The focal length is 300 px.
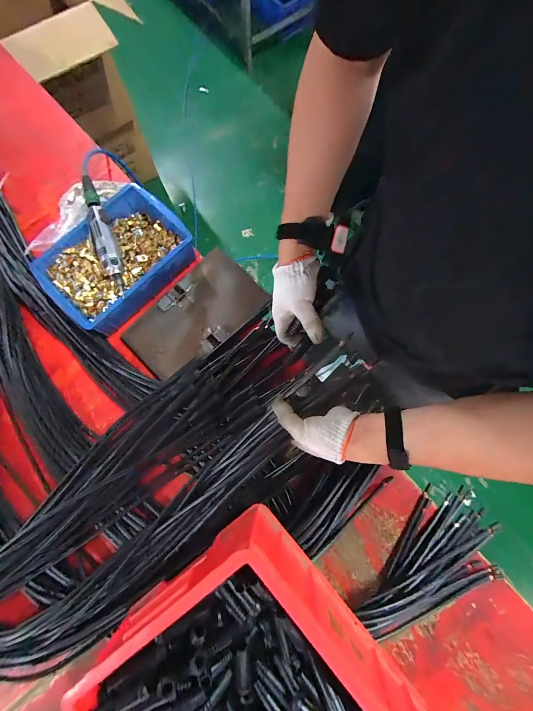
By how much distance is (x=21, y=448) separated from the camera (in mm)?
600

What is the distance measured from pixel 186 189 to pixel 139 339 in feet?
4.592

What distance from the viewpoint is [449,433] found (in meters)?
0.348

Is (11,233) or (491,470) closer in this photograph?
(491,470)

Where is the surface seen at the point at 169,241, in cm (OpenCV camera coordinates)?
(-21.8, -25.2, 66.1)

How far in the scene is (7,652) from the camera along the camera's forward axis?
45.9 centimetres

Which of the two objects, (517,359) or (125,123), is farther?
(125,123)

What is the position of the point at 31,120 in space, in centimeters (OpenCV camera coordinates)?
(-68.7, -68.1, 86.2)

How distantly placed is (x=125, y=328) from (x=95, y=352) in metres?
0.082

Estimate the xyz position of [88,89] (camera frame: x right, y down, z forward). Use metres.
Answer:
(-0.667, -0.988, 1.113)

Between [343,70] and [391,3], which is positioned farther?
[343,70]

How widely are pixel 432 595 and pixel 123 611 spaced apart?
1.689 feet

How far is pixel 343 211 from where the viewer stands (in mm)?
434

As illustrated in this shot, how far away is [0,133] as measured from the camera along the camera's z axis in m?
0.921

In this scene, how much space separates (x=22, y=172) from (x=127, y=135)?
2.130ft

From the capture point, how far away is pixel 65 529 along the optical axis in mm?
511

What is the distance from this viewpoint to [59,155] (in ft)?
2.996

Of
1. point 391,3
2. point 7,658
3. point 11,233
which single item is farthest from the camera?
point 11,233

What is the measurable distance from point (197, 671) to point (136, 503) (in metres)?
0.275

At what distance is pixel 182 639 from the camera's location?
1.235 ft

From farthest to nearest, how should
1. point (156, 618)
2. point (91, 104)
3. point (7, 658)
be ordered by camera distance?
point (91, 104)
point (7, 658)
point (156, 618)

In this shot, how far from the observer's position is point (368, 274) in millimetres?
465

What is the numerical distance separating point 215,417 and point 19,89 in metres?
1.086
